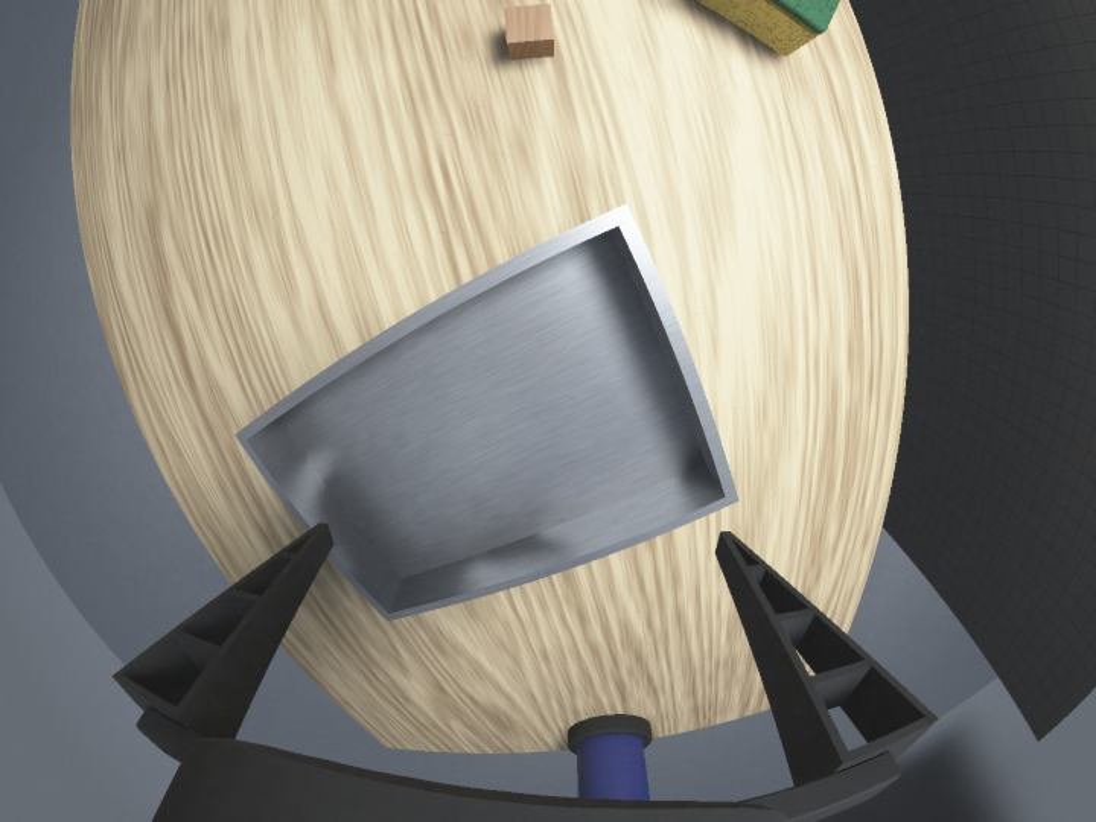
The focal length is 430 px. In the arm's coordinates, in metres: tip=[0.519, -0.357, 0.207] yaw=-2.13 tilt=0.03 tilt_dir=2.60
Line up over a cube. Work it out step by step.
Cube: at (530, 31)
Where the gripper would land: (536, 389)
Error right in the picture ≈ -0.001 m
Error up in the picture ≈ 0.171 m
Picture right, in the arm's axes = (cos(yaw), sin(yaw)) = (cos(-2.13), sin(-2.13)) = (-0.531, -0.848)
Picture up, in the arm's axes = (-sin(yaw), cos(yaw)) = (0.848, -0.531)
Move = error right × picture right + error up × picture up = -0.001 × (-0.531, -0.848) + 0.171 × (0.848, -0.531) = (0.146, -0.090) m
New position = tip + move = (0.519, -0.357) + (0.146, -0.090) = (0.665, -0.447) m
Length of the move = √(0.146² + (-0.090)²) = 0.172 m
Lined up already (within 0.02 m)? 0.172 ≥ 0.02, so no
